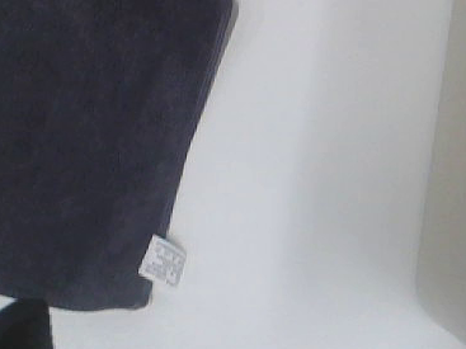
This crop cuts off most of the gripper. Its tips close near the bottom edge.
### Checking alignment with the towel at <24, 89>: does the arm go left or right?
Left, no doubt.

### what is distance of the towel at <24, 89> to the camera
I'd estimate 37.4 centimeters.

